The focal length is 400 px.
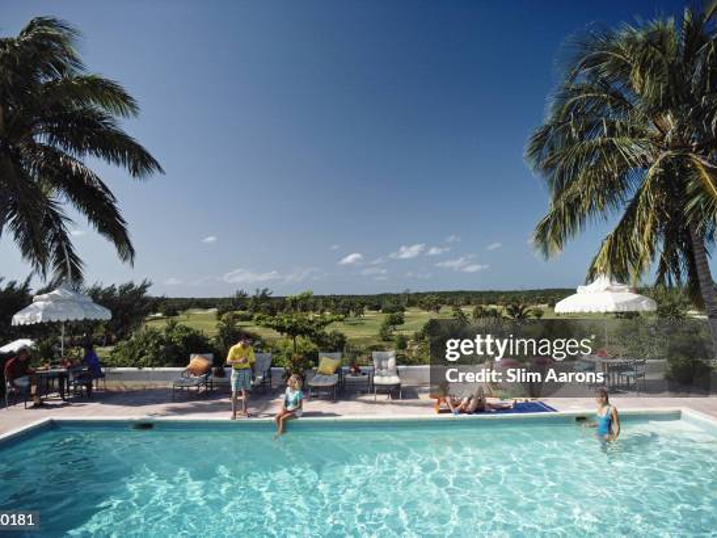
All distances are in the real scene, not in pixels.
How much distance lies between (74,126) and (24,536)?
348 inches

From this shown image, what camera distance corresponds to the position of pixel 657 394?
9.68 metres

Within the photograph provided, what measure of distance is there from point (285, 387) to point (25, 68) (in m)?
9.44

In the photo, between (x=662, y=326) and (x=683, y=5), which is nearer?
(x=683, y=5)

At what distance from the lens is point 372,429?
793 cm

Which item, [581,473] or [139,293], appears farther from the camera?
[139,293]

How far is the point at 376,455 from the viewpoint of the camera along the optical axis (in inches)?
281

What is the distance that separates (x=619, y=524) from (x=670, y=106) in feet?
28.7

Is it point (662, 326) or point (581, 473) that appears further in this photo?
point (662, 326)

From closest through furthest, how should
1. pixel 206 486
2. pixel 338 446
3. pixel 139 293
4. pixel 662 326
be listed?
pixel 206 486
pixel 338 446
pixel 662 326
pixel 139 293

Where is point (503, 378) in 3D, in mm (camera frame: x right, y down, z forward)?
(3540, 2664, 9786)

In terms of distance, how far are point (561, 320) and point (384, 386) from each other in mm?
5148

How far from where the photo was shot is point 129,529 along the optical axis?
200 inches

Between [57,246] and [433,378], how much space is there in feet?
36.0

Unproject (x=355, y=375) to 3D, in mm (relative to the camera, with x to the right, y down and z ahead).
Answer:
(-65, 2700, 10156)

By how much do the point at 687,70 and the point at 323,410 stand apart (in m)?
11.2

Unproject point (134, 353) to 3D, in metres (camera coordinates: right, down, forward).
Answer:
(-6.98, 2.64, 12.52)

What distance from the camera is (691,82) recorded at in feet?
30.1

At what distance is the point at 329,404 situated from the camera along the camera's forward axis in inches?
360

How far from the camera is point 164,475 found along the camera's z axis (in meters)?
6.44

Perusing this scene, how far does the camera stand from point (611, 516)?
5223 mm

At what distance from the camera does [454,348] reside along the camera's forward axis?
35.8 ft

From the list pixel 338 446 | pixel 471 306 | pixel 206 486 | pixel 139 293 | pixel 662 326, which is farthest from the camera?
pixel 471 306
